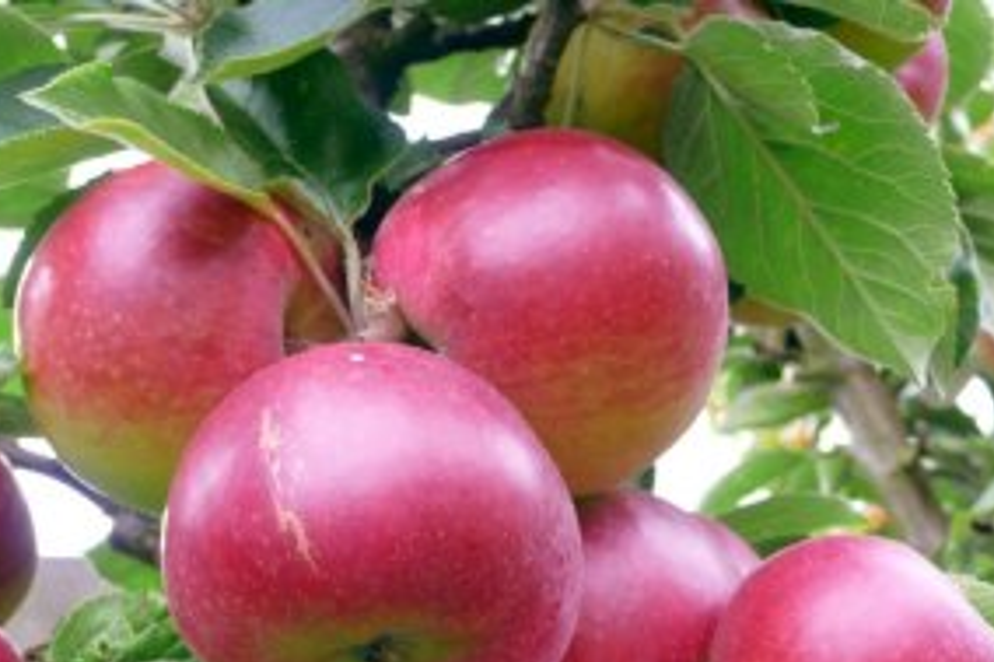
Q1. camera to the green leaf at (x=820, y=190) distance pls
(in cm) Digits only.
A1. 61.1

Q2. Estimate how far from the lens the ripe red apple at (x=372, y=548) is. (in cm) Digits only.
A2. 51.0

Q3. What depth does the camera see the spot at pixel (x=460, y=502) at? (in cm) Digits only.
A3. 51.3

Q4. Does the spot at pixel (x=449, y=478) fall at a range of less than 100 cm from the camera? (yes/no)
A4. yes

Q5. If I'm looking through this camera, how far away is the spot at pixel (x=652, y=331)? (in cm) Digits only.
A5. 56.4

Q6. Quick one: depth of the spot at pixel (x=288, y=394)? (in cm) Digits only.
A6. 52.4

